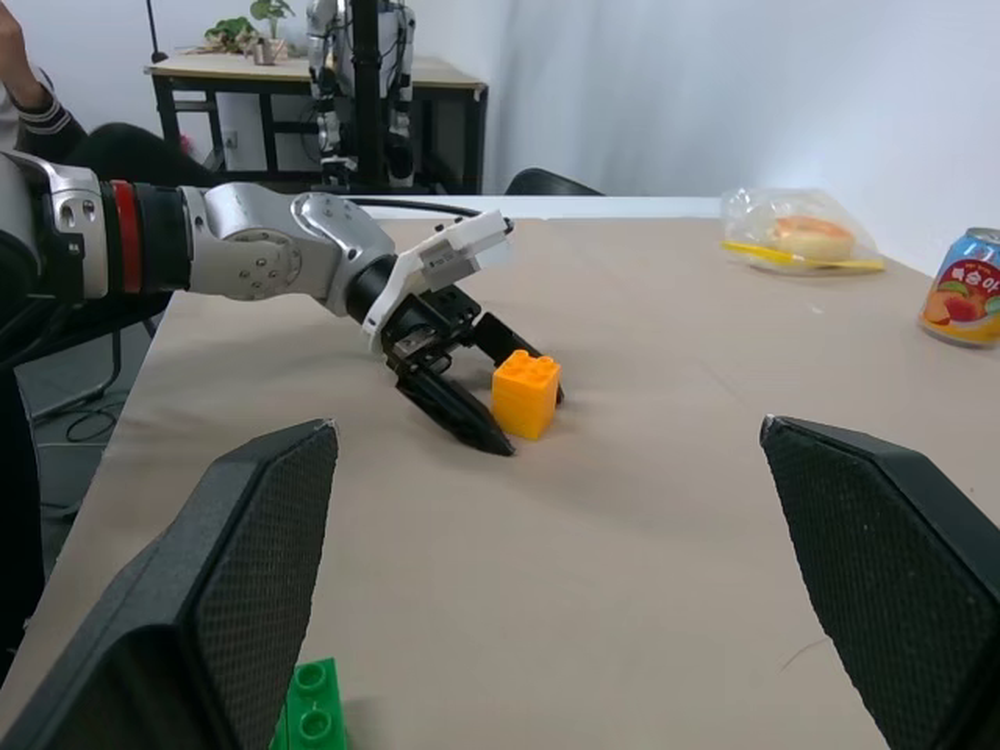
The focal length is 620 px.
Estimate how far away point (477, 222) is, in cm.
33.0
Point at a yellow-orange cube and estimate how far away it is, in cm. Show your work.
Position in the image: (525, 382)
Opposite edges: (514, 433), (533, 358)
Size in pixels = √((533 - 514)² + (433 - 358)²) = 77 px
Actual size ≈ 4.5 cm
Distance from the camera = focal length × actual size / size in pixels = 620 × 4.5 / 77 = 36.2 cm
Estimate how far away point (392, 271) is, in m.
0.343
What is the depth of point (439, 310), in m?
0.359
